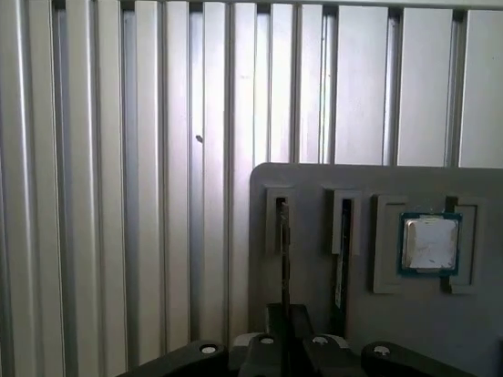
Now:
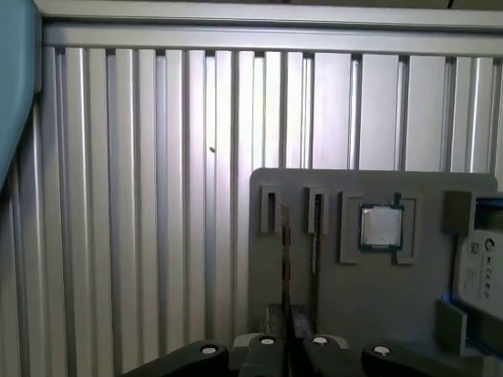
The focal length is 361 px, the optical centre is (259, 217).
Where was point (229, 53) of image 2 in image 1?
[222, 5]
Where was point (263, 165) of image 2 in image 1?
[268, 158]
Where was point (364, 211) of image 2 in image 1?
[408, 223]
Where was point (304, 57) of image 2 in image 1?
[324, 12]
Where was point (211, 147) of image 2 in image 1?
[198, 136]
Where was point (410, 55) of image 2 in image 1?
[468, 9]
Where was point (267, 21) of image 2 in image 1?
out of view
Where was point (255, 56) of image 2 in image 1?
[258, 10]
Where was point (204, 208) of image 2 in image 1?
[188, 216]
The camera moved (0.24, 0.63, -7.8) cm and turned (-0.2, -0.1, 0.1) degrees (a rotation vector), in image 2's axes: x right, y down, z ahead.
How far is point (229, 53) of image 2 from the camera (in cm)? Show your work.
Same point in image 1: (222, 5)
Lens distortion: small
Corrected for the turn = (222, 5) rotated by (0.2, 0.1, -0.1) degrees = (222, 3)
Parallax in y = 3 − 53 = -50 px
Pixels from centre = 3 − 217 = -214 px
Depth = (focal length × move down − pixels from centre × move ahead) / parallax = (361 × 0.63 − (-214) × (-7.8)) / (-50) = (227.43 − 1669.2) / (-50) = -1441.77 / (-50) = 28.8 cm
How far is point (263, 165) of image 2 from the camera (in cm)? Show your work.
Same point in image 1: (268, 158)
Lens distortion: small
Corrected for the turn = (268, 158) rotated by (0.2, 0.1, -0.1) degrees = (269, 157)
Parallax in y = 157 − 165 = -8 px, too small to triangulate
Depth by eye ≈ 29.6 cm
